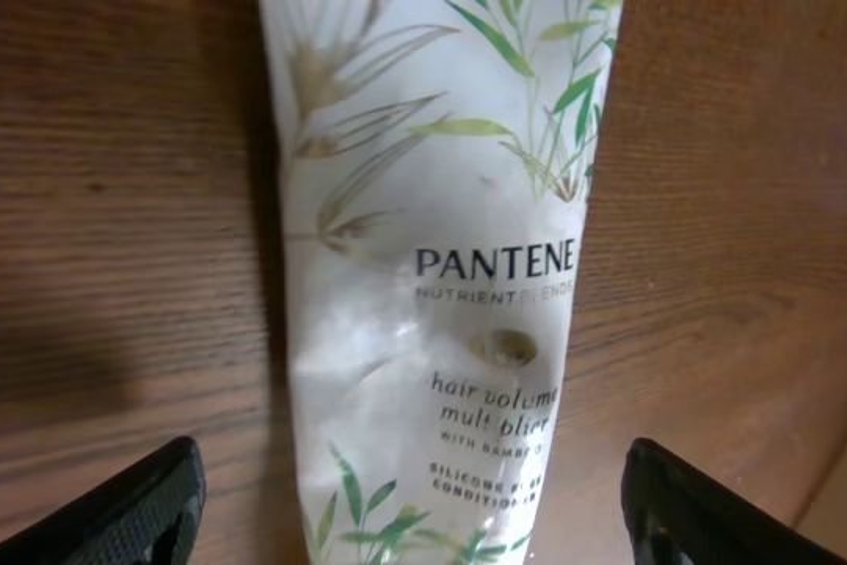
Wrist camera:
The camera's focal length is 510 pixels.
**Question:** From the camera, how far is the shampoo tube at (438, 93)?
**Answer:** 8 cm

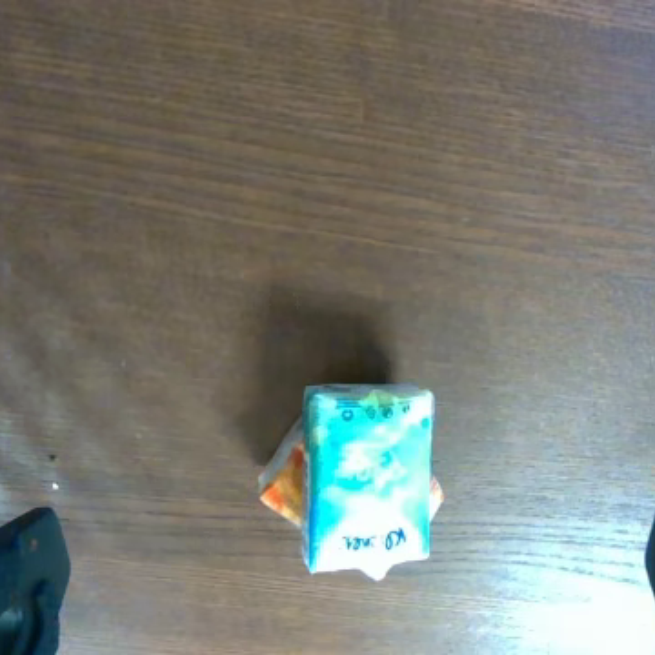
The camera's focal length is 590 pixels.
**Question:** From the camera, how far is the teal packet at (366, 419)?
**Answer:** 24 cm

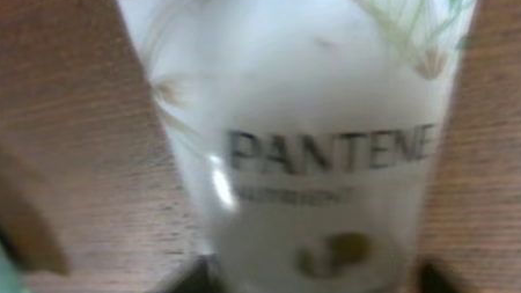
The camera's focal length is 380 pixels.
**Question:** From the camera, how far is the Pantene tube at (296, 27)?
**Answer:** 7 cm

